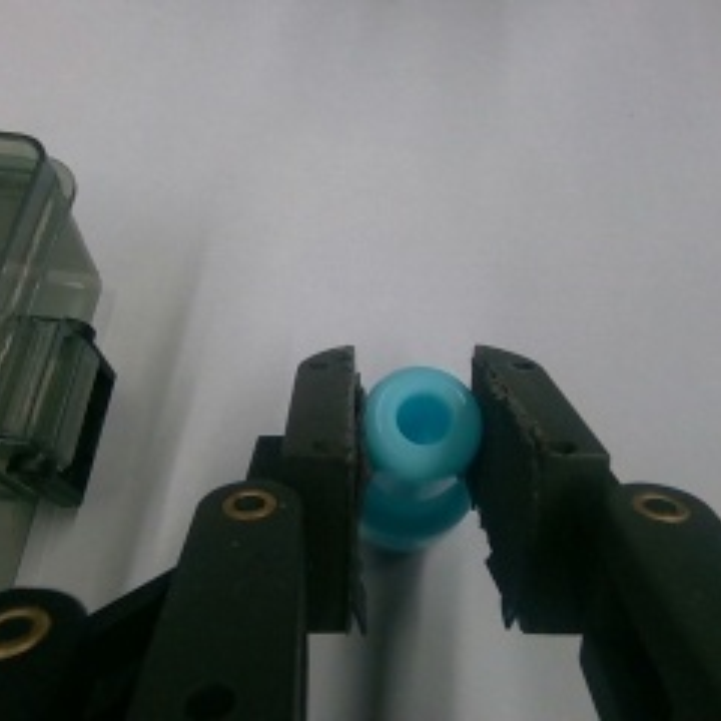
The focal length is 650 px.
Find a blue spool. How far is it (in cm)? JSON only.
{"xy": [416, 452], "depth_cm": 8.0}
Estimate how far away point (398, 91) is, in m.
0.176
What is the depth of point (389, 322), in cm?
14.4
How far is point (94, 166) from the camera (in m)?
0.157
